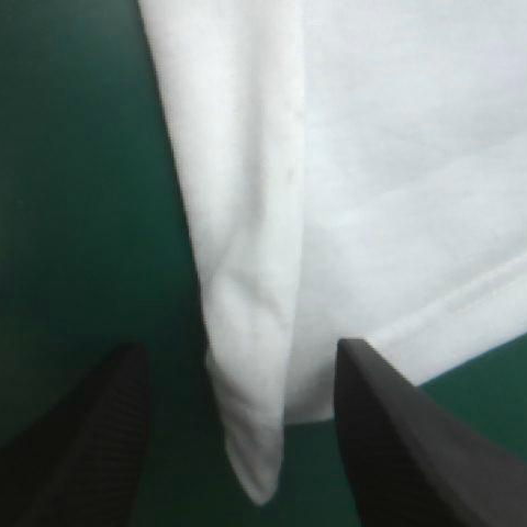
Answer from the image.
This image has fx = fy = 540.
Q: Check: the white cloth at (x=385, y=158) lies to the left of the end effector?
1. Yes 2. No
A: 2
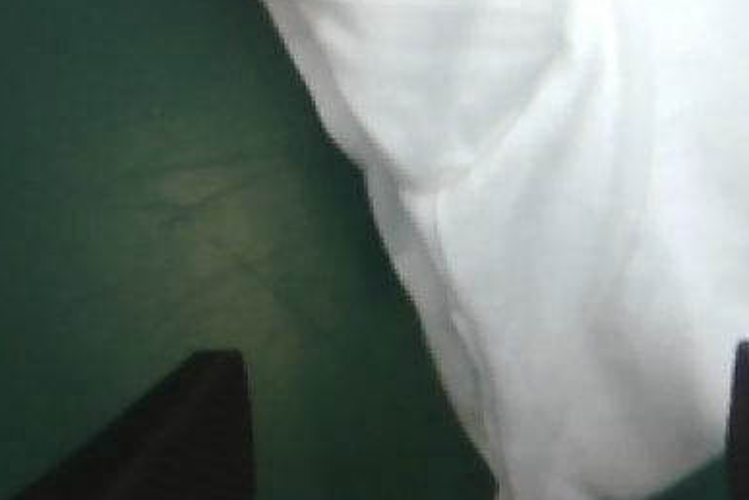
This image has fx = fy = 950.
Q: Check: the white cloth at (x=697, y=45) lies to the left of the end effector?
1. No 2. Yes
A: 1
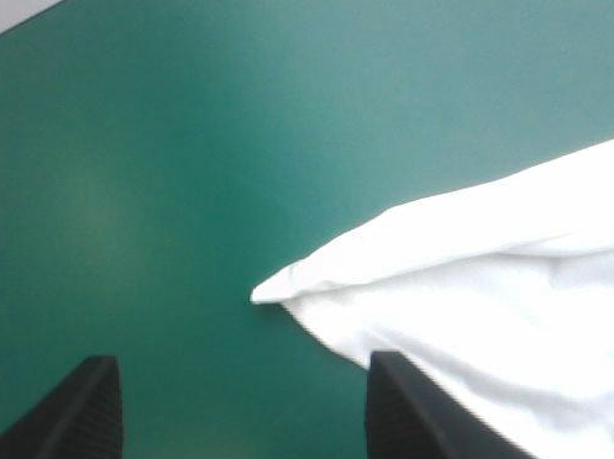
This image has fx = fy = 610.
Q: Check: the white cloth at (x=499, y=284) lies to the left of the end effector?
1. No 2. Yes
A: 1
